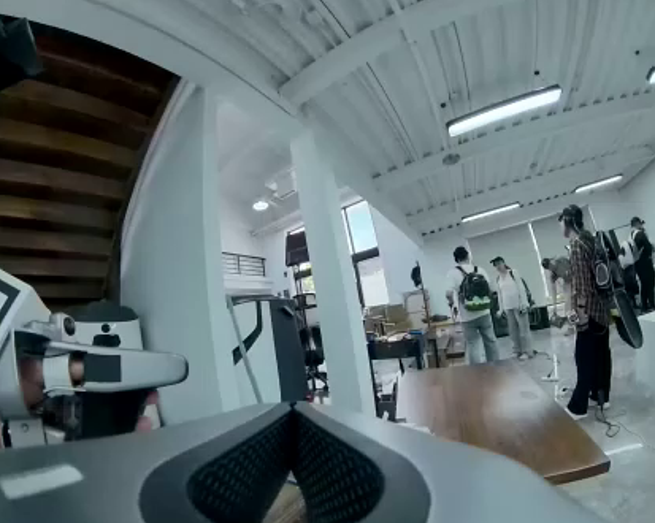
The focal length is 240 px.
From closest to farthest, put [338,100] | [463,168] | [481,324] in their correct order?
[338,100] < [481,324] < [463,168]

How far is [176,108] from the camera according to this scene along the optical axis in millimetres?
1486

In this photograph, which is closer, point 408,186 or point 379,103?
point 379,103

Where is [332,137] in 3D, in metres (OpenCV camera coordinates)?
(0.068, -1.237, 2.282)

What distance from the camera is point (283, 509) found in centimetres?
75.6

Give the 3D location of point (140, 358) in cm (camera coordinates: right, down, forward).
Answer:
(-13.2, 6.8, 13.0)

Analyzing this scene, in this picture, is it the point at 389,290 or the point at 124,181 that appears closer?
the point at 124,181

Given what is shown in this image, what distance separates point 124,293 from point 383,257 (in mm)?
6040

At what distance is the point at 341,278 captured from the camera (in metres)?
1.573

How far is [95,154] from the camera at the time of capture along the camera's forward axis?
111.2 cm

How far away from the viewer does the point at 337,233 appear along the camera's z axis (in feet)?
5.534

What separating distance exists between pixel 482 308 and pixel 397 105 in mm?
2210

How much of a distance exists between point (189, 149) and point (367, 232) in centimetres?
642.5

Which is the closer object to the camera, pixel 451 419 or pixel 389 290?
pixel 451 419

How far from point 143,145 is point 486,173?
431.3 cm

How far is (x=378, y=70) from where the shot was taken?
5.499 ft

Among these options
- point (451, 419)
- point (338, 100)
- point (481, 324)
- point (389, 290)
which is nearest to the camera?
point (451, 419)

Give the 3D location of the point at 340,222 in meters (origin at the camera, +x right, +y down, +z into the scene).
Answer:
(0.096, -0.288, 1.781)

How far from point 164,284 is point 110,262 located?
1.039 m

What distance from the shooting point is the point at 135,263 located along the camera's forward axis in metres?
1.585

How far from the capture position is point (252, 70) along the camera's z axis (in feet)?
4.548

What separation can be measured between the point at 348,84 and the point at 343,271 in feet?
5.069

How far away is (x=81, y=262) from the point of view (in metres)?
1.458
